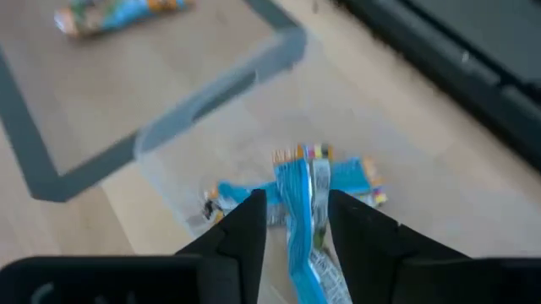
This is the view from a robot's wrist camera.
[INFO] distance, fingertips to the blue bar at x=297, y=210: 75 mm
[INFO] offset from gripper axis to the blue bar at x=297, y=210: right by 6 mm, then down by 43 mm
